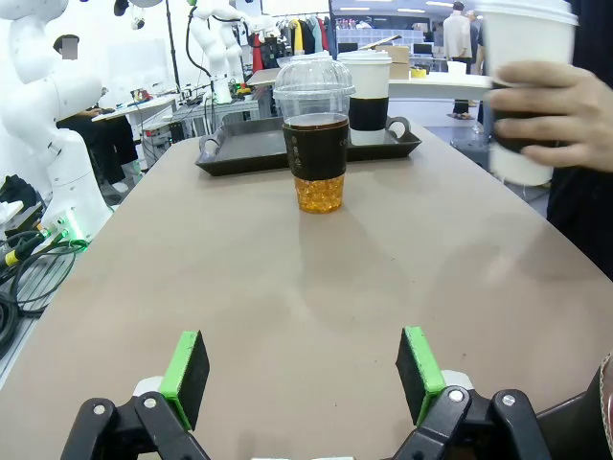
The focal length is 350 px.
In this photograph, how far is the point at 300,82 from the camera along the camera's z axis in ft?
1.089

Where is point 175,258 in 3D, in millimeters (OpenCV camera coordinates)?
(-144, 21, 361)

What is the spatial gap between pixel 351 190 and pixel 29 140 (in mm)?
661

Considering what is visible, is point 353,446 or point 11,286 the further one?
point 11,286

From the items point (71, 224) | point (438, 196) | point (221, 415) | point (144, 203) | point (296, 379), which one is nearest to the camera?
point (221, 415)

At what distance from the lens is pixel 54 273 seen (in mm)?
604

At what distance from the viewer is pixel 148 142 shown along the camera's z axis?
241.2 centimetres

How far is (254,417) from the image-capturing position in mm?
197

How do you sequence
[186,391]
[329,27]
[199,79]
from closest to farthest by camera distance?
[186,391] → [199,79] → [329,27]

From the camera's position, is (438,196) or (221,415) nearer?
(221,415)

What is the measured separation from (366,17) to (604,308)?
5.631 m

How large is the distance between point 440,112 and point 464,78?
9.771ft

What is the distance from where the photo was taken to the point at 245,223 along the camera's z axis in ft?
1.356

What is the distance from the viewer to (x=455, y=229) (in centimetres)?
36.6

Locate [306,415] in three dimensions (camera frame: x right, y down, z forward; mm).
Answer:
(-1, 109, 196)

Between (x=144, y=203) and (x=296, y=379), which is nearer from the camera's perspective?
(x=296, y=379)

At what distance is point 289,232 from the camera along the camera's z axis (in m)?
0.387

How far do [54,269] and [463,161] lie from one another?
847 mm

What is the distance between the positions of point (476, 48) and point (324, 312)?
5.314 meters

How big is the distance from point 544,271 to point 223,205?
0.399 meters

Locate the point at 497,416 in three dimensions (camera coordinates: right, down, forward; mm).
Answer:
(54, 50, 80)

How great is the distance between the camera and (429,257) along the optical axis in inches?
12.86

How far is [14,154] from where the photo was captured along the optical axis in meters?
2.248
